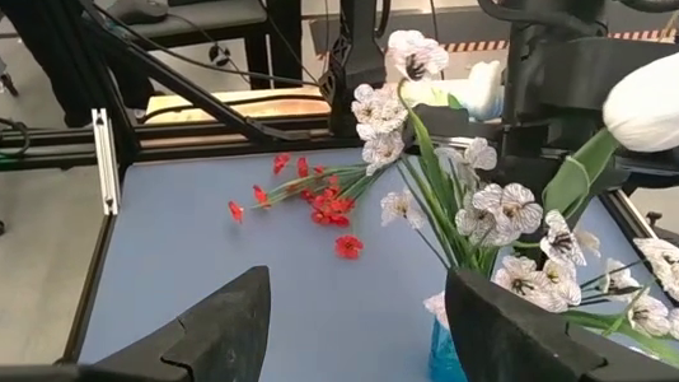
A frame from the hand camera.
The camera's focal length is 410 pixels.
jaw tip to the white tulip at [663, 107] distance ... 6 inches
